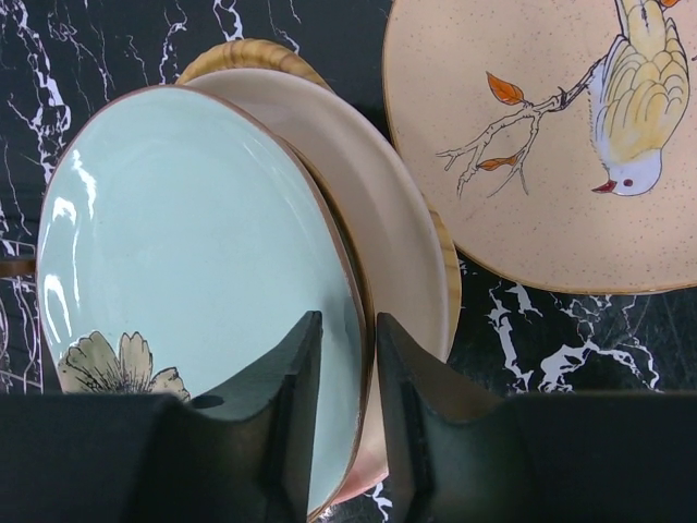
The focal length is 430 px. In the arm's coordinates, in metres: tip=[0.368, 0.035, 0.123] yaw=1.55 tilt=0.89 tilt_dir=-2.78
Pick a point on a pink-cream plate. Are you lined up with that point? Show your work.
Pink-cream plate: pixel (376, 185)
Where the gripper would land, going straight down: (347, 321)
Gap right in the image ≈ 0.005 m
Gap up in the image ≈ 0.049 m
Image right, in the arm's axes = (cos(yaw), sin(yaw)) = (cos(1.55), sin(1.55)) = (0.021, 1.000)
Image up, in the arm's axes = (-sin(yaw), cos(yaw)) = (-1.000, 0.021)
Move = gap right × image right + gap up × image up = 0.005 × (0.021, 1.000) + 0.049 × (-1.000, 0.021) = (-0.049, 0.006) m
Goal = tip + move = (0.368, 0.035) + (-0.049, 0.006) = (0.319, 0.041) m
Distance to move = √((-0.049)² + 0.006²) = 0.049 m
Lined up (within 0.02 m)? 0.049 ≥ 0.02, so no
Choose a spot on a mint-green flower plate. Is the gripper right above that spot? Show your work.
Mint-green flower plate: pixel (185, 230)
Where the gripper would land, going straight down: (347, 321)
Gap right in the image ≈ -0.077 m
Gap up in the image ≈ 0.033 m
Image right, in the arm's axes = (cos(yaw), sin(yaw)) = (cos(1.55), sin(1.55)) = (0.021, 1.000)
Image up, in the arm's axes = (-sin(yaw), cos(yaw)) = (-1.000, 0.021)
Move = gap right × image right + gap up × image up = -0.077 × (0.021, 1.000) + 0.033 × (-1.000, 0.021) = (-0.035, -0.076) m
Goal = tip + move = (0.368, 0.035) + (-0.035, -0.076) = (0.333, -0.041) m
Distance to move = √((-0.035)² + (-0.076)²) = 0.084 m
Lined up (within 0.02 m)? 0.084 ≥ 0.02, so no
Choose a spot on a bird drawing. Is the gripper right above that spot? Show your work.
Bird drawing: pixel (637, 109)
Where the gripper would land, going straight down: (347, 321)
Gap right in the image ≈ 0.098 m
Gap up in the image ≈ 0.085 m
Image right, in the arm's axes = (cos(yaw), sin(yaw)) = (cos(1.55), sin(1.55)) = (0.021, 1.000)
Image up, in the arm's axes = (-sin(yaw), cos(yaw)) = (-1.000, 0.021)
Move = gap right × image right + gap up × image up = 0.098 × (0.021, 1.000) + 0.085 × (-1.000, 0.021) = (-0.083, 0.100) m
Goal = tip + move = (0.368, 0.035) + (-0.083, 0.100) = (0.285, 0.135) m
Distance to move = √((-0.083)² + 0.100²) = 0.130 m
Lined up (within 0.02 m)? 0.130 ≥ 0.02, so no
